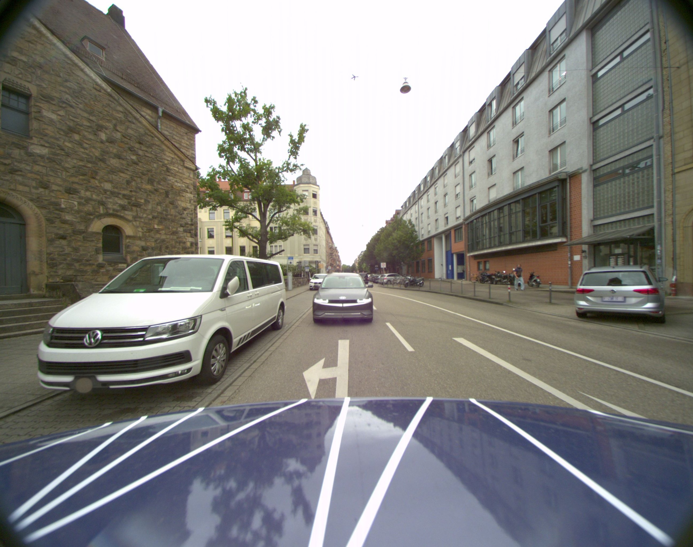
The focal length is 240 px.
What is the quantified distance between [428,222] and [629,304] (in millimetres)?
37364

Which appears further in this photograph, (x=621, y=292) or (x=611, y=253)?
(x=611, y=253)

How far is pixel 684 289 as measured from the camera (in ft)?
33.7

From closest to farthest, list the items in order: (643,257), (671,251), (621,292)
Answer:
(621,292), (671,251), (643,257)

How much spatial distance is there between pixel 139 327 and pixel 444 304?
13.1 metres

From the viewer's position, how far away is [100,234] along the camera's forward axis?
8.95 meters

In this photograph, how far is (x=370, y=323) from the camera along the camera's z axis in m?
7.72

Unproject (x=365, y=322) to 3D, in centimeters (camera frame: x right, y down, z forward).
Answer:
(52, 140, 732)

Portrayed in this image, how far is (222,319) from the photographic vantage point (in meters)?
3.69

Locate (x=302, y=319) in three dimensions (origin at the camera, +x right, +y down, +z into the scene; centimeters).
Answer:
(-171, 161, 913)

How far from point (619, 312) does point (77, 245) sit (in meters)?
16.9

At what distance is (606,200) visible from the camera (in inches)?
537

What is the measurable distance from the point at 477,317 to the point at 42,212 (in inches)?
586

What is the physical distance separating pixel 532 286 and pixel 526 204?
261 inches

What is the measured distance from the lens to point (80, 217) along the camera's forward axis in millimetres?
8321

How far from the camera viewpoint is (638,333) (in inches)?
252

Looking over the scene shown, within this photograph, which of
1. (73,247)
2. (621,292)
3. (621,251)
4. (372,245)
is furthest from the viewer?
(372,245)

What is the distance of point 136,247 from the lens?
32.2 feet

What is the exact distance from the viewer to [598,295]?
7.13 m

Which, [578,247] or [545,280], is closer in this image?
[578,247]

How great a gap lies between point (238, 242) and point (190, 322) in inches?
1857

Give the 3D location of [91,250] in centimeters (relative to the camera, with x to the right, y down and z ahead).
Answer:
(-904, -92, 858)

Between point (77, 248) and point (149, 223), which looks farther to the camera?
point (149, 223)
